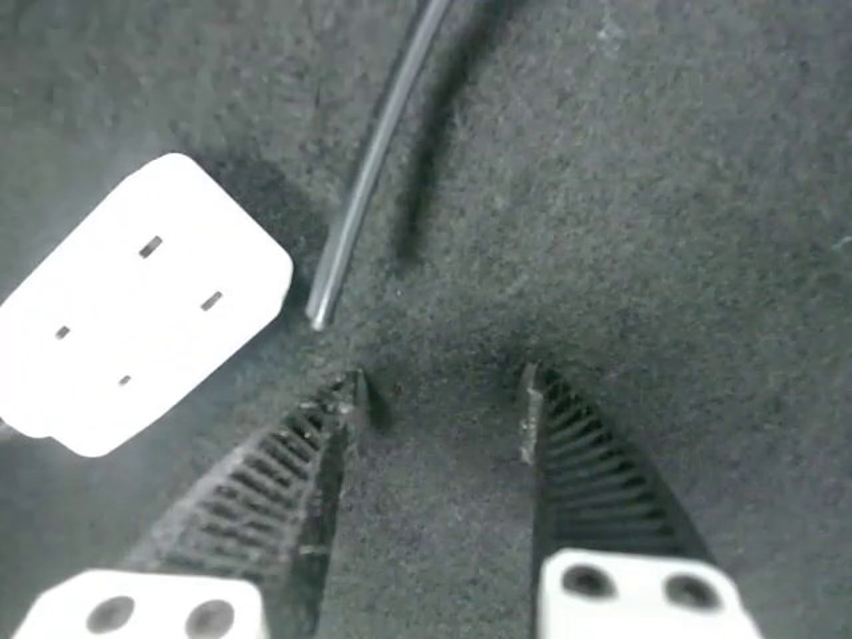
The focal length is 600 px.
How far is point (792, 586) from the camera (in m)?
0.140
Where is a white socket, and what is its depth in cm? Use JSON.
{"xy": [140, 300], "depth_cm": 11.5}
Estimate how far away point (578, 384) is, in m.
0.127
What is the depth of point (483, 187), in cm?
11.5
